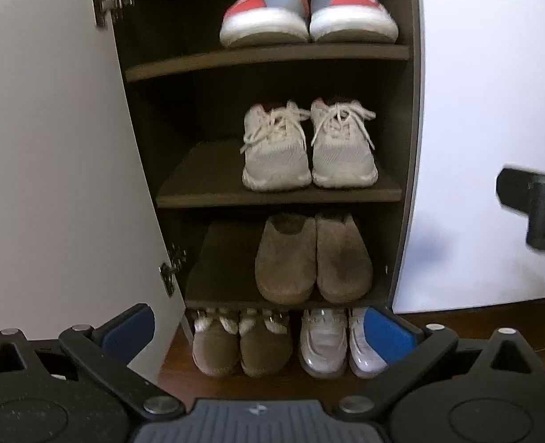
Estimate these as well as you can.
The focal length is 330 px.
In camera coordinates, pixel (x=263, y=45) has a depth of 0.386 meters.
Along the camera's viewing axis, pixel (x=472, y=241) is 0.460 meters out.
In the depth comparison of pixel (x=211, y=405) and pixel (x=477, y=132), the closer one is pixel (x=211, y=405).
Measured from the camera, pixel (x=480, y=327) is 0.577 meters away.
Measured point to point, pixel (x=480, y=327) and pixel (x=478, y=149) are 0.406 meters apart.
